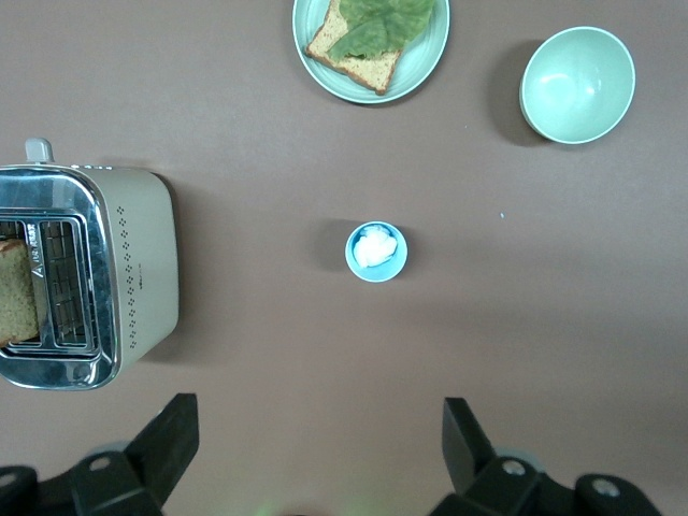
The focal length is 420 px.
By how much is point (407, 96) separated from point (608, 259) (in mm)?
368

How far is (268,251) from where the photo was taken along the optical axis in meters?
0.609

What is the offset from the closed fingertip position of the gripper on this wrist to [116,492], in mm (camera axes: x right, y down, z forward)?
(-39, -13, -76)

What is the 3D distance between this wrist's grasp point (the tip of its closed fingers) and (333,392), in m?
0.506

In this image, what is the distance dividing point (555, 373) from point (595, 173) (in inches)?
11.77

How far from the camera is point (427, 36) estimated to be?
53.5cm

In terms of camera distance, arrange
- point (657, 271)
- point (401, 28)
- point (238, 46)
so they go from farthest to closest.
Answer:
point (657, 271) > point (238, 46) > point (401, 28)

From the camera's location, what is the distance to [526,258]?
597 mm

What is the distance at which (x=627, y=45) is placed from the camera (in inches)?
21.19

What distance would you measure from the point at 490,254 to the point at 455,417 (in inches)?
19.63

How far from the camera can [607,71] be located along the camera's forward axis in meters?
0.525

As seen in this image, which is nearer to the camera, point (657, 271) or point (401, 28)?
point (401, 28)

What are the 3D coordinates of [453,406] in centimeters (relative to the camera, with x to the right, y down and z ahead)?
(3.6, 4.9, 14.0)

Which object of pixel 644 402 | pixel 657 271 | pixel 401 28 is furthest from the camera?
pixel 644 402

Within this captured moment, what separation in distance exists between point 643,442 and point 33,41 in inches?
41.97

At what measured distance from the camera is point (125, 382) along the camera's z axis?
0.659m

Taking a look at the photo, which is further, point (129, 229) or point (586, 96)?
point (586, 96)

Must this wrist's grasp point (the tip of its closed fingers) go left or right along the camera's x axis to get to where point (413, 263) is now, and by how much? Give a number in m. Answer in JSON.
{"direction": "right", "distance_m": 0.106}

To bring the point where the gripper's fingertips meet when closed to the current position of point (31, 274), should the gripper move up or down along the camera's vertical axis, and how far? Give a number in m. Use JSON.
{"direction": "up", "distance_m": 0.049}

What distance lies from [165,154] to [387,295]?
0.377 m

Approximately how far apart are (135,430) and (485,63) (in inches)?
30.10

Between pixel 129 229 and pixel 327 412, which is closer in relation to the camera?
pixel 129 229

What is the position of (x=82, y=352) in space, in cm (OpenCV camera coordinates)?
(-30.3, 10.2, 47.2)

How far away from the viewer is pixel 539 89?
0.543m

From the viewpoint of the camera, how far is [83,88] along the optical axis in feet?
1.878

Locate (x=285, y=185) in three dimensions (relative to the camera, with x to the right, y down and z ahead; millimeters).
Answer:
(-88, -109, 590)

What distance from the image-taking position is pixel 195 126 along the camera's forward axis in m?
0.577
